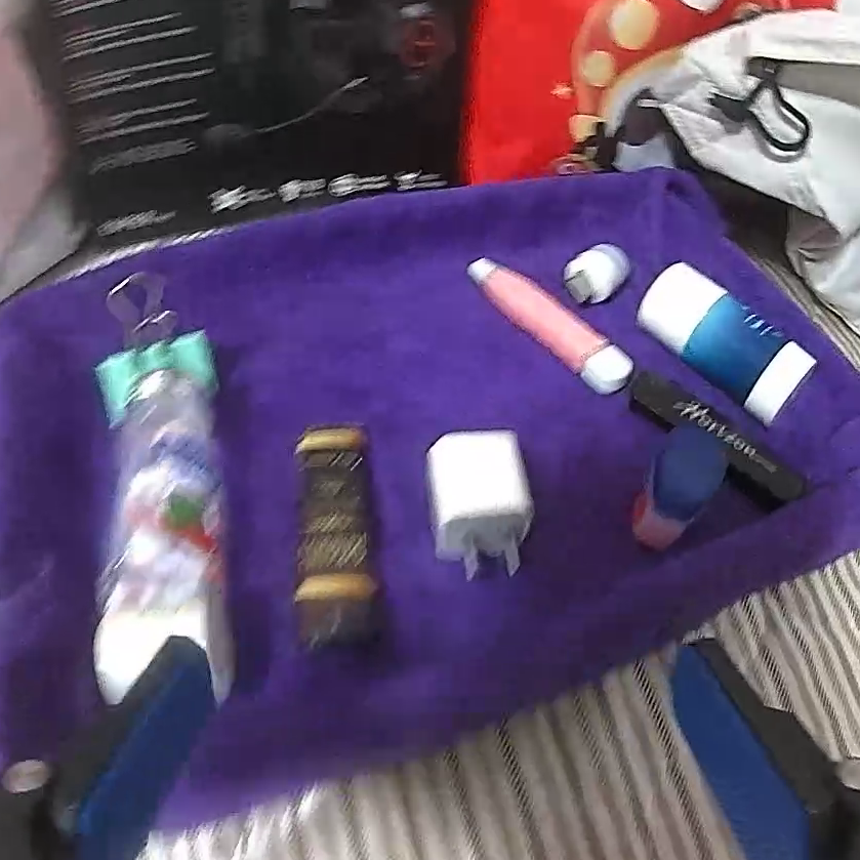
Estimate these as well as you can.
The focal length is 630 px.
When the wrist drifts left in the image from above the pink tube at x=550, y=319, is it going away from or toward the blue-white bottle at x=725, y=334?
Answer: away from
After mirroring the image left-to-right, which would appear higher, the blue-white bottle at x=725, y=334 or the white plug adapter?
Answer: the blue-white bottle
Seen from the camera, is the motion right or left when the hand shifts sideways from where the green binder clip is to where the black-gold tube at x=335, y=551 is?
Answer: right
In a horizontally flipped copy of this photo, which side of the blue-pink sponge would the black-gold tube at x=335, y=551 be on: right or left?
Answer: right
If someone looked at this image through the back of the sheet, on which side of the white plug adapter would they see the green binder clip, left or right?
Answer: right
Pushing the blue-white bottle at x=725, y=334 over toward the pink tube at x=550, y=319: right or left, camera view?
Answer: left
